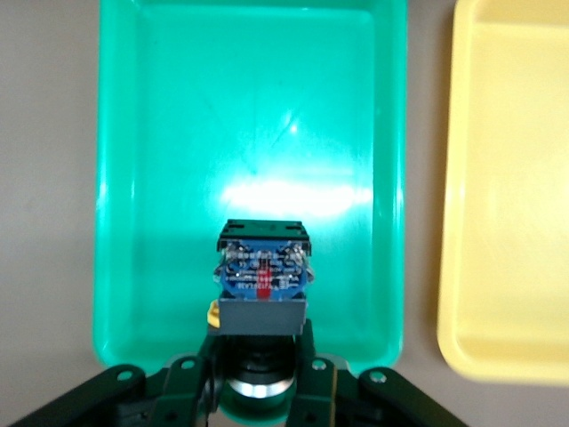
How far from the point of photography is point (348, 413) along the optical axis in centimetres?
10.6

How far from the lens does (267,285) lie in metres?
0.12

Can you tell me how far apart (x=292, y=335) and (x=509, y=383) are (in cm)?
28.1

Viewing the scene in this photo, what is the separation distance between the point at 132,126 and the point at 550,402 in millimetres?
445

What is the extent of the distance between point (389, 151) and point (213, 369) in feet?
0.75

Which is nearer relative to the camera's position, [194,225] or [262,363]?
[262,363]

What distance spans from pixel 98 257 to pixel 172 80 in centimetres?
16.3

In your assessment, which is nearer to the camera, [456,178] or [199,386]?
[199,386]

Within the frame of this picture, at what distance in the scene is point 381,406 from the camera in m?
0.10

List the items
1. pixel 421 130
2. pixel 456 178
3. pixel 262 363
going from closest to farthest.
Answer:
1. pixel 262 363
2. pixel 456 178
3. pixel 421 130

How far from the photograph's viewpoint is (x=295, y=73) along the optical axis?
30.4 cm

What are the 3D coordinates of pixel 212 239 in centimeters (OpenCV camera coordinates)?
(-6.5, 2.2, 30.0)

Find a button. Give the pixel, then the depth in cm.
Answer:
(263,271), 12.3 cm

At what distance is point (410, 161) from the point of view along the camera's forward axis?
305 millimetres

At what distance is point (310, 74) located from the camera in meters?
0.30

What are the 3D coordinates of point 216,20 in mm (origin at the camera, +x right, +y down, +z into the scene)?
(-62, -172, 302)

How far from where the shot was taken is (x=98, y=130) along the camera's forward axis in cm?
27.5

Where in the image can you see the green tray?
(178, 133)

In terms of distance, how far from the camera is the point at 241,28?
0.30 metres
